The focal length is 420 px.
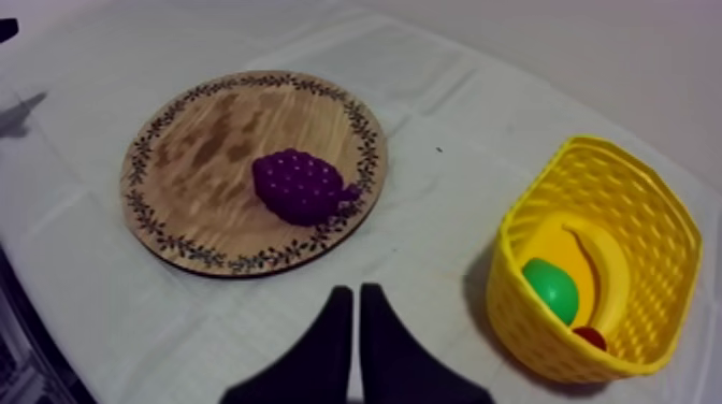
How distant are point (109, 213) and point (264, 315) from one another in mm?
211

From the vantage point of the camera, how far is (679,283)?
31.0cm

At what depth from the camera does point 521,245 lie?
39.0 cm

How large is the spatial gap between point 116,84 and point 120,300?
34.7 cm

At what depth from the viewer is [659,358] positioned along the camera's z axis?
0.244m

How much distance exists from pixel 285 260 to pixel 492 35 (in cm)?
47.3

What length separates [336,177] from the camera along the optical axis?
1.248 feet

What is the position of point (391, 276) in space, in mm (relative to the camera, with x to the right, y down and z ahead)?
(17, 66, 375)

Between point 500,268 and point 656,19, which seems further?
point 656,19

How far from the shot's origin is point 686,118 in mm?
476

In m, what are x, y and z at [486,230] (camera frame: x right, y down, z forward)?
(0.115, 0.027, 0.415)

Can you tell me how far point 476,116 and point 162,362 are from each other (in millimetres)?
452

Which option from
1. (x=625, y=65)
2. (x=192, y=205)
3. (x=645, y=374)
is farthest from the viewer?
(x=625, y=65)

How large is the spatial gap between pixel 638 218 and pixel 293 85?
44.2cm

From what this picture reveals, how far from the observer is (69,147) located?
430mm

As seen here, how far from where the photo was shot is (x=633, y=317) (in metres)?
0.337

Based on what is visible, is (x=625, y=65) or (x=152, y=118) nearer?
(x=152, y=118)

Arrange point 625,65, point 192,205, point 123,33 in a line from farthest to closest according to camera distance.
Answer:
point 123,33, point 625,65, point 192,205

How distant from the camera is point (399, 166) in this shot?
1.496ft

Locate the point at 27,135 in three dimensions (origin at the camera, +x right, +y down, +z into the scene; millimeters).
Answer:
(-489, -96, 437)

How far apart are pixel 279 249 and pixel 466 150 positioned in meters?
0.246

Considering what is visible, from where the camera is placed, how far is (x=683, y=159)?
1.654 feet
